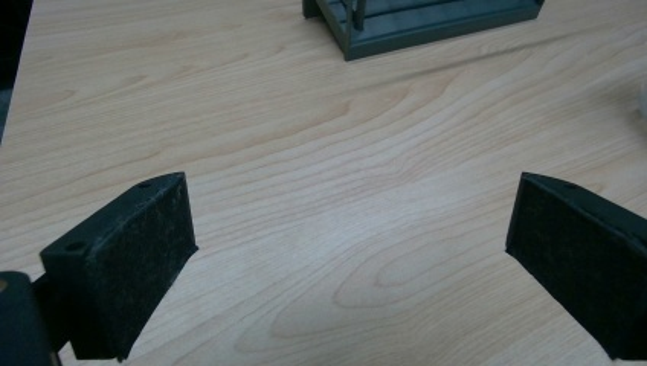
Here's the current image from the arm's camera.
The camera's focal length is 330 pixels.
Which one is closer to the lens, pixel x=269, y=60 or pixel x=569, y=157, in this image? pixel x=569, y=157
Which has more distance from the camera: pixel x=389, y=104 or pixel x=202, y=281? pixel x=389, y=104
How far off is pixel x=237, y=296 from whoever took this picture? Roughly is fine. roughly 15cm
Determine the distance from pixel x=569, y=157 to pixel x=389, y=104. Roughly is fine. roughly 12cm
